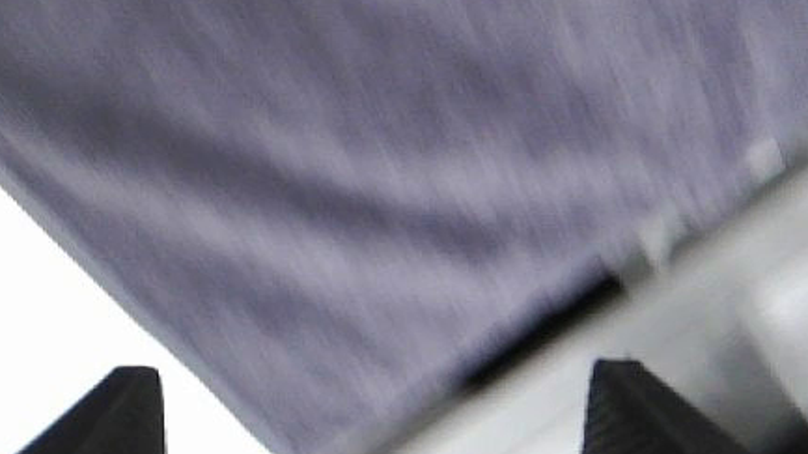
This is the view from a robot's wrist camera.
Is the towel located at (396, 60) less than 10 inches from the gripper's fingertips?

Yep.

